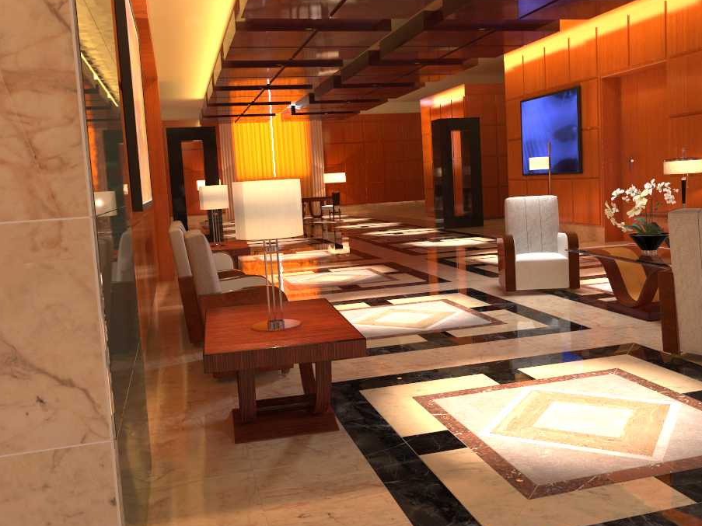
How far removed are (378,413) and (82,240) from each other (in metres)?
2.26

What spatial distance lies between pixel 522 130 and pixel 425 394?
33.8 ft

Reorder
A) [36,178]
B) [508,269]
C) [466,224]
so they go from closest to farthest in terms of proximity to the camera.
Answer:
1. [36,178]
2. [508,269]
3. [466,224]

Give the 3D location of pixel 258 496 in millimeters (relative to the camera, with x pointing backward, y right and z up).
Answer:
(-2811, -374, -942)

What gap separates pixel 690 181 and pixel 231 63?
7.54 meters

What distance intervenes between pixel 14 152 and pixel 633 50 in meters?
10.1

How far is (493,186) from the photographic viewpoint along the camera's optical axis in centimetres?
1795

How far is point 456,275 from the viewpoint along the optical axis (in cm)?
849

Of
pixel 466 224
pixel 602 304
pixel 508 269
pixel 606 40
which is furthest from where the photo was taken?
pixel 466 224

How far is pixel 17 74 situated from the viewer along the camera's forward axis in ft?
5.60

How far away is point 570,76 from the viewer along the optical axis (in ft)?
38.3

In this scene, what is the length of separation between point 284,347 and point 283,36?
743cm

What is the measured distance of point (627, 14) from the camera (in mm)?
10075

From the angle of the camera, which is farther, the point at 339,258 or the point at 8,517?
the point at 339,258

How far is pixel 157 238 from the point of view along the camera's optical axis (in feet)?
31.0

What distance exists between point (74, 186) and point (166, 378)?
3.06 meters

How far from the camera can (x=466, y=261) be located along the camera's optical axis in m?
9.78

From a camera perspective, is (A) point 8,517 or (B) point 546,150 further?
(B) point 546,150

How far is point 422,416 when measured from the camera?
3608 mm

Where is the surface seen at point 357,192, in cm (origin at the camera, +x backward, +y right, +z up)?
(-2695, 25, 278)

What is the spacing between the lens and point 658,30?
9.44 m

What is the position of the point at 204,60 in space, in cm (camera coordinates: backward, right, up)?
(-1587, -338, 469)

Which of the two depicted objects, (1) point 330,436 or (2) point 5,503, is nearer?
(2) point 5,503
